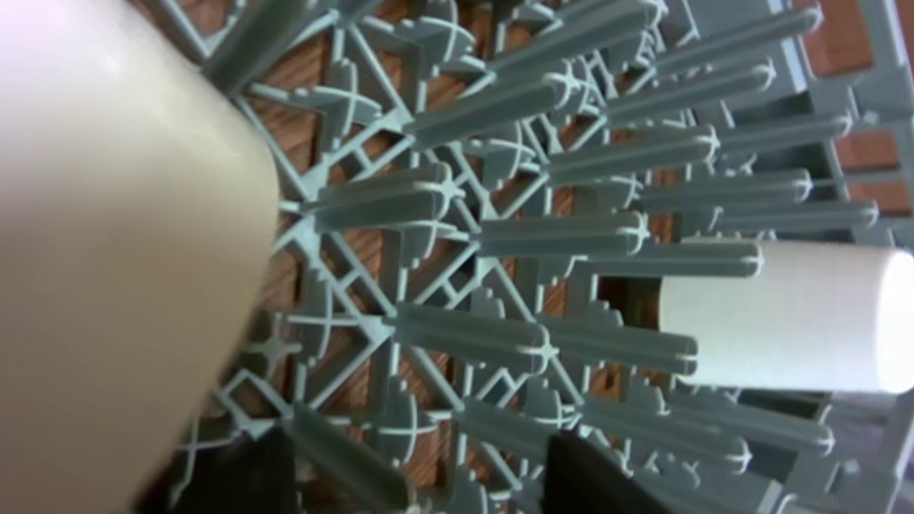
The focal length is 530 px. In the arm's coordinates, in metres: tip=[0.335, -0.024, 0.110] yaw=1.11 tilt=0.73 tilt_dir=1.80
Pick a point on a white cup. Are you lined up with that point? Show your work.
White cup: at (786, 324)
Going straight down, the gripper lands at: (248, 367)
Offset right in the picture ~ 0.196 m
Offset up in the picture ~ 0.012 m
Picture right, in the arm's axes = (cos(yaw), sin(yaw)) = (cos(1.11), sin(1.11)) = (0.445, 0.896)
Picture up, in the arm's axes = (-sin(yaw), cos(yaw)) = (-0.896, 0.445)
Move = offset right * picture right + offset up * picture up = 0.196 * (0.445, 0.896) + 0.012 * (-0.896, 0.445) = (0.076, 0.181) m
Goal = tip + move = (0.335, -0.024) + (0.076, 0.181) = (0.411, 0.157) m
Distance to move = sqrt(0.076**2 + 0.181**2) = 0.196 m
Lined up (within 0.02 m)? 0.196 >= 0.02, so no
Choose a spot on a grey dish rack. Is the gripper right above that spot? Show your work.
Grey dish rack: at (522, 230)
Going straight down, the gripper lands at: (248, 367)
Offset right in the picture ~ 0.094 m
Offset up in the picture ~ 0.048 m
Picture right, in the arm's axes = (cos(yaw), sin(yaw)) = (cos(1.11), sin(1.11)) = (0.445, 0.896)
Picture up, in the arm's axes = (-sin(yaw), cos(yaw)) = (-0.896, 0.445)
Move = offset right * picture right + offset up * picture up = 0.094 * (0.445, 0.896) + 0.048 * (-0.896, 0.445) = (-0.001, 0.106) m
Goal = tip + move = (0.335, -0.024) + (-0.001, 0.106) = (0.334, 0.082) m
Distance to move = sqrt((-0.001)**2 + 0.106**2) = 0.106 m
Lined up (within 0.02 m)? 0.106 >= 0.02, so no
